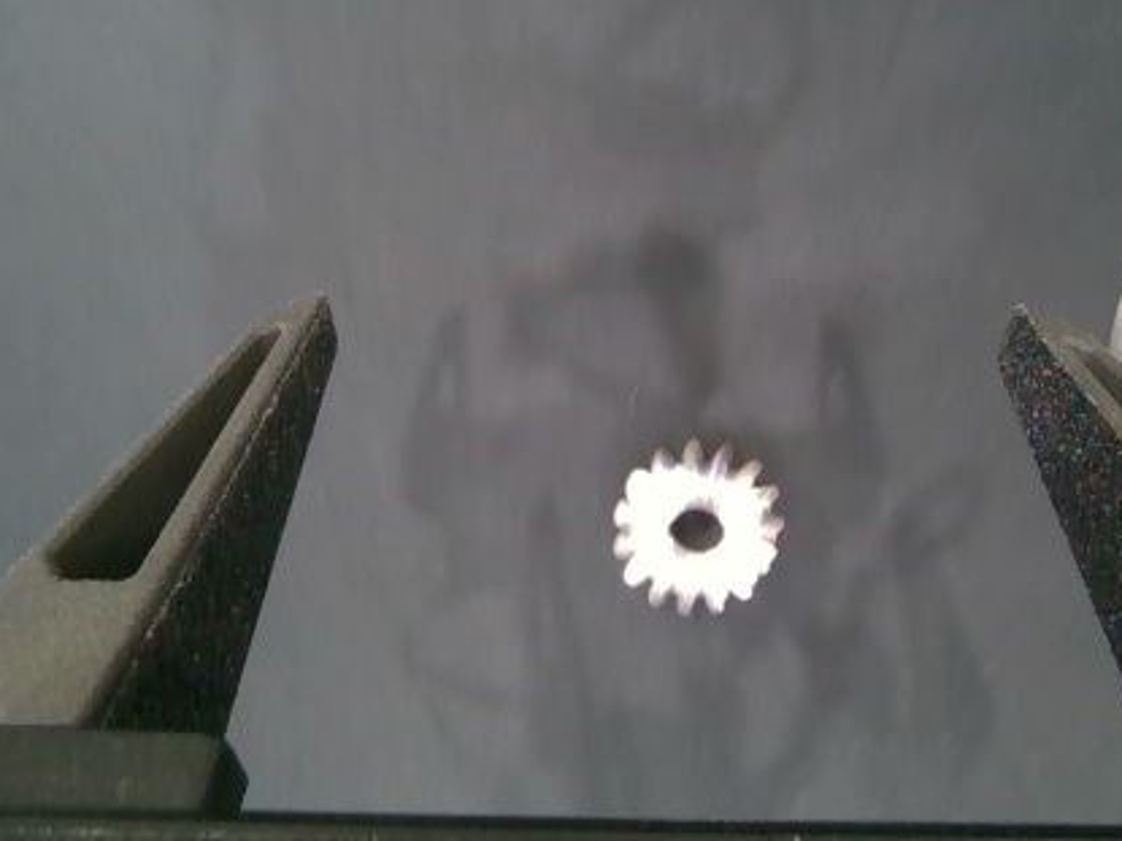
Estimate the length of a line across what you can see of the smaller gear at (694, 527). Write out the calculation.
Physical span: about 4.3 cm
Edge pixels: (617, 503), (775, 552)
Span in the image = sqrt((775 - 617)^2 + (552 - 503)^2) = 165 px
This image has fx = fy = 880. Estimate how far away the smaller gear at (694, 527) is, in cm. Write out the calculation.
Depth = focal length * physical span / span in the image = 880 * 4.3 / 165 = 22.9 cm
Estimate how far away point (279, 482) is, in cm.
10.6
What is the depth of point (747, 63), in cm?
24.0
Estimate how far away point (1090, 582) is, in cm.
10.3
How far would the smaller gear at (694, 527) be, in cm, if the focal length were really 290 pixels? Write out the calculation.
Depth = focal length * physical span / span in the image = 290 * 4.3 / 165 = 7.6 cm
